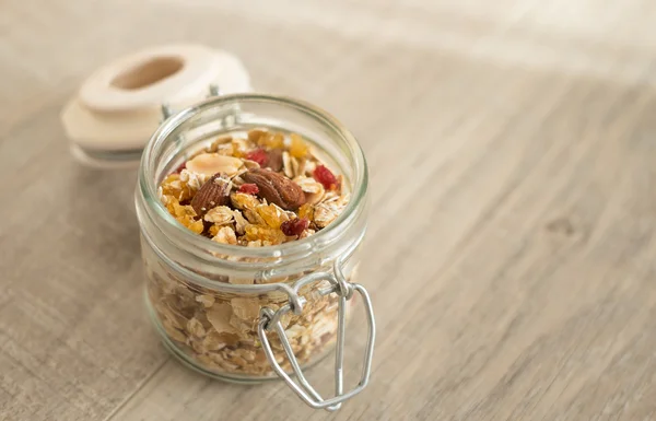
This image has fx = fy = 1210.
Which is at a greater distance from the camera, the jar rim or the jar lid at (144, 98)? It's the jar lid.
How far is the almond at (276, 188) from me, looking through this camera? Estimated at 43.4 cm.
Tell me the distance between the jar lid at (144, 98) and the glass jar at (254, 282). Somewhere around 12.1 cm.
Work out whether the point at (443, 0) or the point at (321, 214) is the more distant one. The point at (443, 0) is farther.
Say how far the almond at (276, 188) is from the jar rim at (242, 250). Roughly 3.8 cm.
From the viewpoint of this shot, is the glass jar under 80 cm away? yes
